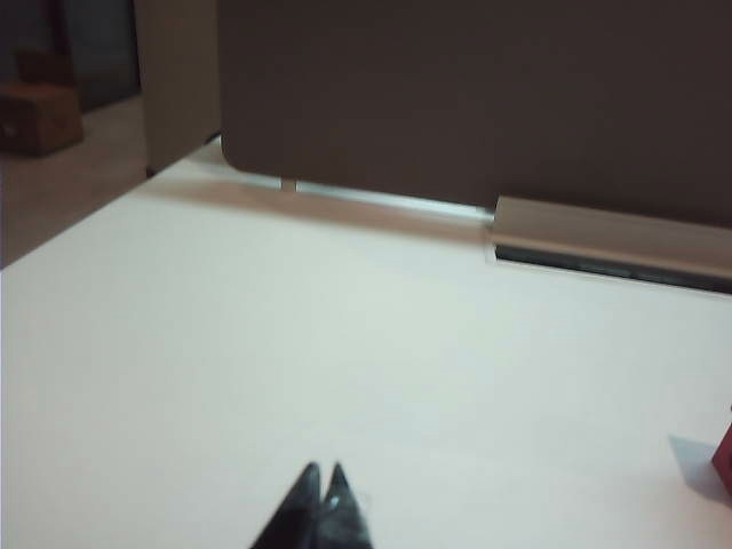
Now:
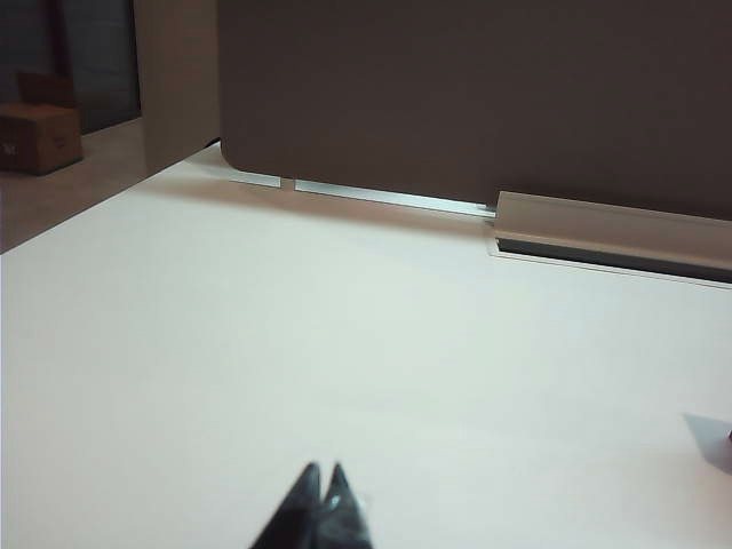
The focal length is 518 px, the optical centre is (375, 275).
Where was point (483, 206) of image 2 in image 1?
[483, 210]
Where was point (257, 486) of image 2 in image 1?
[257, 516]
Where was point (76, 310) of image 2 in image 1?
[80, 327]
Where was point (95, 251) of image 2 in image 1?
[98, 261]
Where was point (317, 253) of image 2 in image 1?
[317, 262]
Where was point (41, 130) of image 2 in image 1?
[41, 111]
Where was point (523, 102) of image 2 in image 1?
[524, 108]
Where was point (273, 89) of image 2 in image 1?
[275, 92]
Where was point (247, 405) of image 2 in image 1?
[248, 429]
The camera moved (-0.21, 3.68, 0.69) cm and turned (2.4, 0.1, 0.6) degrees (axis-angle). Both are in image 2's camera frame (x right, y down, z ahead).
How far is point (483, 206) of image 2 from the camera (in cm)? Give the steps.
In image 1: (483, 210)
Lens distortion: small
Corrected for the turn = (483, 210) rotated by (-2.4, -0.1, -0.6) degrees = (481, 231)
Disparity in y = 231 - 206 = 25 px
Pixels from centre = 231 - 275 = -44 px
Depth = (focal length · move down - pixels from centre · move ahead) / disparity = (518 · 3.68 - (-44) · 0.69) / 25 = (1906.24 - (-30.36)) / 25 = 1936.6 / 25 = 77.5 cm
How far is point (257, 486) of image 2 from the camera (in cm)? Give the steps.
In image 1: (257, 516)
Lens distortion: small
Corrected for the turn = (257, 516) rotated by (-2.4, -0.1, -0.6) degrees = (256, 544)
Disparity in y = 544 - 486 = 58 px
Pixels from centre = 544 - 275 = 269 px
Depth = (focal length · move down - pixels from centre · move ahead) / disparity = (518 · 3.68 - 269 · 0.69) / 58 = (1906.24 - 185.61) / 58 = 1720.63 / 58 = 29.7 cm
